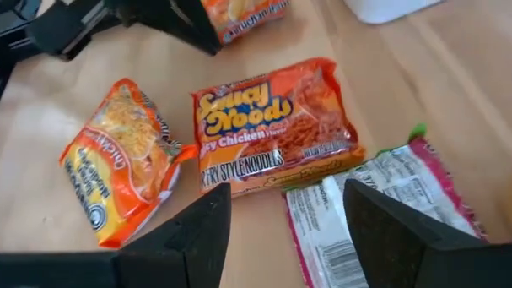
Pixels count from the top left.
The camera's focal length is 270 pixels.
**Question:** How far in the gripper's pointing direction does the silvery-backed packet seen at column 320, row 228 lie beyond the fingertips (millimetres)?
**Answer:** 50 mm.

**Question:** How far ahead of the fingertips is the orange-red packet seen at column 275, row 122, measured along the gripper's pointing direction (millimetres)?
**Answer:** 115 mm.

**Question:** Advance the TCP 200 mm along its approach direction: would it remain short of the orange packet seen at column 122, row 169? Write 1 for yes and 0 for no.
**Answer:** 0

**Question:** Which way should you move, and how far in each direction, so you point directly at the silvery-backed packet seen at column 320, row 228 (millimetres)?
**Answer:** 29 mm to the right, 51 mm down.

**Question:** Please report the left/right offset of the orange packet seen at column 122, row 169 from the gripper. (in millimetres)
**Answer:** 127 mm to the left.

